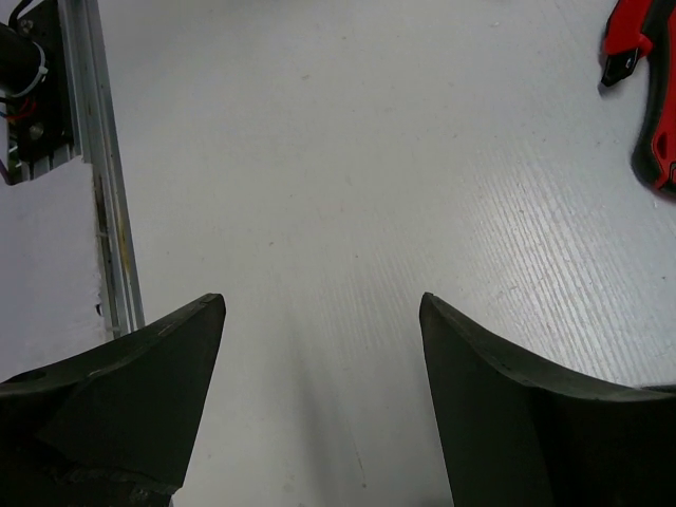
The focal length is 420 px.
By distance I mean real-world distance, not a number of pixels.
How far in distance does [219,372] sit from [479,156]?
0.250m

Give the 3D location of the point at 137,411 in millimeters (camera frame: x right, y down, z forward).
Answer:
(-43, 32, 87)

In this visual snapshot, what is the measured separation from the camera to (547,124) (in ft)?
0.896

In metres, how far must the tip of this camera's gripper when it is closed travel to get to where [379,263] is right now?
0.150

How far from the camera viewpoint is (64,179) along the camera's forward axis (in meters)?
0.422

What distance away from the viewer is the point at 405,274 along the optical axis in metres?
0.287

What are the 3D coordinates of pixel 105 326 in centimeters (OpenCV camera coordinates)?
(-20.8, 6.0, 36.6)

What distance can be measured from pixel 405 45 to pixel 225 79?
16.6 centimetres

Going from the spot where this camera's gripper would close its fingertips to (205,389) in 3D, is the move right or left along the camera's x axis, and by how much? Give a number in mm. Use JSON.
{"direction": "left", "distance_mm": 36}

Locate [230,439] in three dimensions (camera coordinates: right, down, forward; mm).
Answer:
(-80, 135, 308)

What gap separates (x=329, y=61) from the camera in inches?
13.45

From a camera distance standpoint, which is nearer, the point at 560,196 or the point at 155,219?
the point at 560,196

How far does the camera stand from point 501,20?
0.298 m

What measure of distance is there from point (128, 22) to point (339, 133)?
0.300 meters

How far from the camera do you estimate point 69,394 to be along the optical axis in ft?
0.213

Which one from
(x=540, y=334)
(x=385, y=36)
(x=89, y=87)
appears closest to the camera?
(x=540, y=334)

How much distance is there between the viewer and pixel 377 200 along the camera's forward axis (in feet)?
0.996

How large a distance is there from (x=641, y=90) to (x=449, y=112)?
118mm

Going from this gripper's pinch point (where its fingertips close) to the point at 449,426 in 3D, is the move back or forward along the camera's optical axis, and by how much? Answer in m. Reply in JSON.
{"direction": "back", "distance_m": 0.036}

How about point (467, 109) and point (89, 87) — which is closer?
point (467, 109)

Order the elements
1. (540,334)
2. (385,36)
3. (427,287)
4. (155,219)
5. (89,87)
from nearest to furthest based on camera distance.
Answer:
(540,334) < (427,287) < (385,36) < (155,219) < (89,87)

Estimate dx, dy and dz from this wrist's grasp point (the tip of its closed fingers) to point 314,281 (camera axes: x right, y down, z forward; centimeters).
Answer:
(-1.2, 0.0, 15.9)

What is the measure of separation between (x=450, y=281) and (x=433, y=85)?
148 mm

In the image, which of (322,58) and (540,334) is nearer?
(540,334)

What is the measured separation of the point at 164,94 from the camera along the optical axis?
401 millimetres

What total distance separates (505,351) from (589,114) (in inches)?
9.49

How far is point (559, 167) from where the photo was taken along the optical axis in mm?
265
